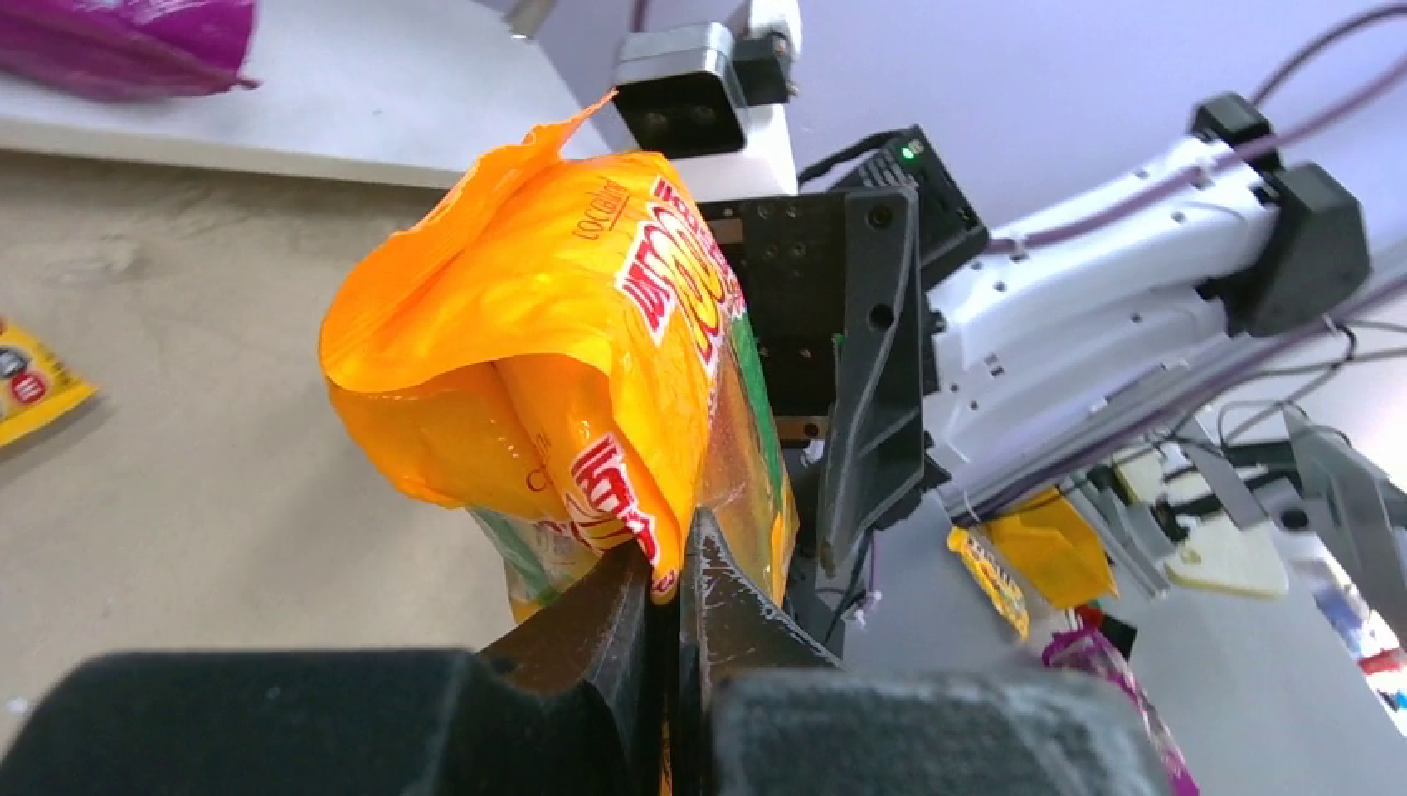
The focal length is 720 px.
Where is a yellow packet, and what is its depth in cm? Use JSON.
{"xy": [999, 584], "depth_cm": 81.0}
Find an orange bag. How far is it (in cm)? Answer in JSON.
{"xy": [540, 349], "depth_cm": 10.2}
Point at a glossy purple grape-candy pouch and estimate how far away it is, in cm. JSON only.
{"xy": [120, 50], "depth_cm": 26.3}
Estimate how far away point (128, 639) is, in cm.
25.1
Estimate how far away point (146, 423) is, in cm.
29.4
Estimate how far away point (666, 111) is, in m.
0.251
